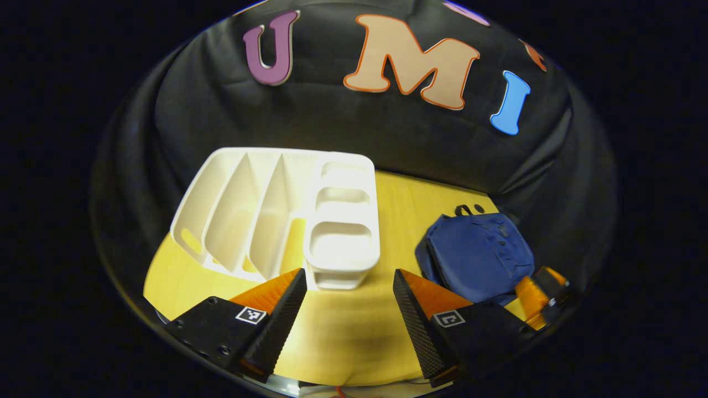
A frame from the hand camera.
The range from the camera to the white bookshelf at [276, 221] is 332 millimeters.
In the real scene, the white bookshelf at [276, 221] and the yellow wooden counter at [343, 331] are separated by 283 millimeters, point to point.
The camera is separated from pixel [485, 159] by 510 millimeters.
The segment joining pixel [288, 183] and pixel [371, 325] has a length of 385 millimeters.
